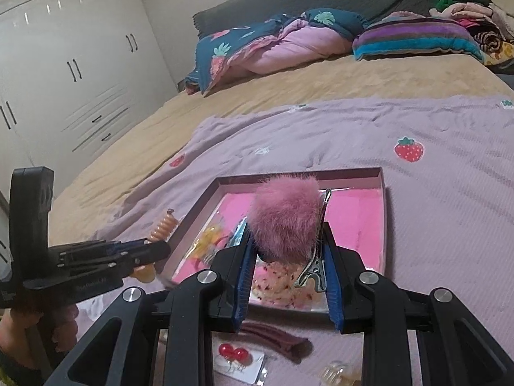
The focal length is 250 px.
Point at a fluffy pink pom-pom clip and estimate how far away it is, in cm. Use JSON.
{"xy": [285, 207], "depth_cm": 10.6}
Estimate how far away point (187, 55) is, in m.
2.48
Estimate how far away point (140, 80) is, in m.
2.28
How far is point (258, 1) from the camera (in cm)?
180.7
